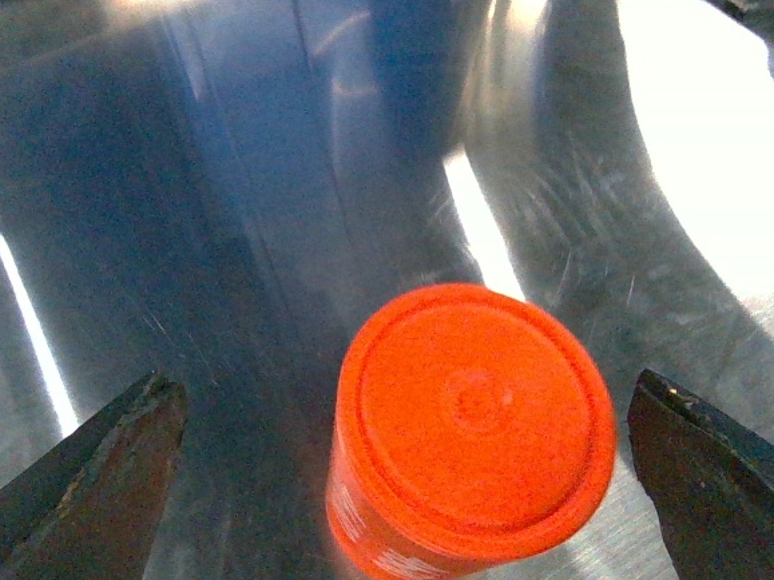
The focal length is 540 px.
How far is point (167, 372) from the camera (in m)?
0.190
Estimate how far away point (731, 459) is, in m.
0.074
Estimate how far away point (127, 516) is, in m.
0.079
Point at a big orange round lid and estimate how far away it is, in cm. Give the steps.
Pixel: (475, 413)
Edges: (341, 375), (610, 475)
Size in the image = sqrt((610 - 341)^2 + (475 - 375)^2) = 287 px
Physical size ≈ 4.8 cm
Depth = focal length * physical size / size in the image = 540 * 4.8 / 287 = 9.0 cm
